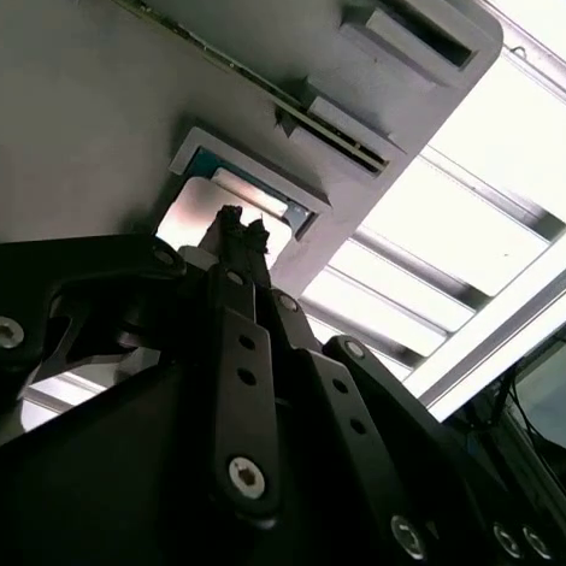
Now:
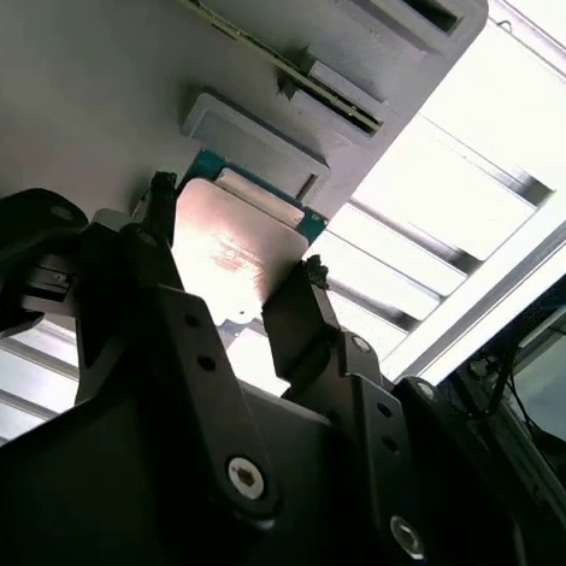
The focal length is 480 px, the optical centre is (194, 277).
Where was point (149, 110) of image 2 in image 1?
[137, 143]
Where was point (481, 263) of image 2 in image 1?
[490, 298]
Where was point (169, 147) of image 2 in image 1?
[159, 182]
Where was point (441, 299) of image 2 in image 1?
[448, 335]
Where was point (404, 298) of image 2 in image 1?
[408, 333]
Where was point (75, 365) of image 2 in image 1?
[63, 401]
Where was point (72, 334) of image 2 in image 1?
hidden
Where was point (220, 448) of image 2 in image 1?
on the gripper
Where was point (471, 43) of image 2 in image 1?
[483, 74]
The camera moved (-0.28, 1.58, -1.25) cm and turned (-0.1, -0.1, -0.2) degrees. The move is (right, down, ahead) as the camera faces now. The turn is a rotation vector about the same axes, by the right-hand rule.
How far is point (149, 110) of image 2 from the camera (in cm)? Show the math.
Same point in image 1: (137, 143)
Lens distortion: small
Without the rotation = (137, 143) rotated by (0.1, 0.1, 0.2) degrees = (138, 142)
Disparity in y = 142 - 110 = 32 px
Pixels from centre = 142 - 277 = -135 px
Depth = (focal length × move down - pixels from centre × move ahead) / disparity = (480 × 1.58 - (-135) × (-1.25)) / 32 = (758.4 - 168.75) / 32 = 589.65 / 32 = 18.4 cm
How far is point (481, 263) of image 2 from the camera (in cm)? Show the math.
Same point in image 1: (490, 298)
Lens distortion: small
Without the rotation = (490, 298) rotated by (0.1, 0.1, 0.2) degrees = (491, 298)
Disparity in y = 298 - 263 = 35 px
Pixels from centre = 298 - 277 = 21 px
Depth = (focal length × move down - pixels from centre × move ahead) / disparity = (480 × 1.58 - 21 × (-1.25)) / 35 = (758.4 - (-26.25)) / 35 = 784.65 / 35 = 22.4 cm
